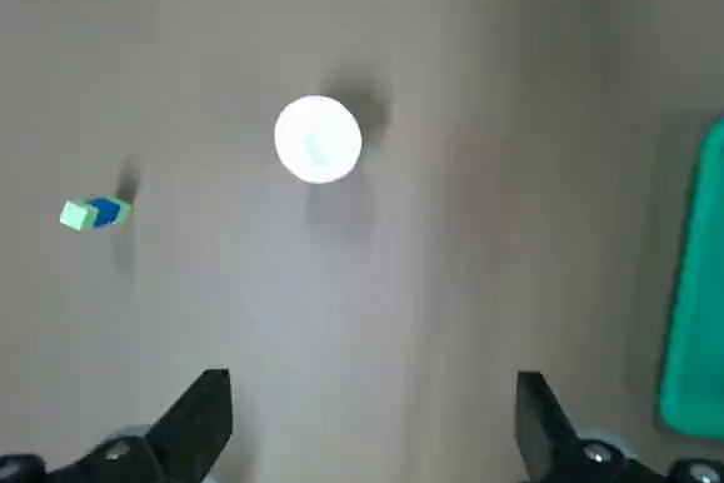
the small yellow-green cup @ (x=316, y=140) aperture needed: 0.08 m.
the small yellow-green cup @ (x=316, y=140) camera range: 0.42 m.
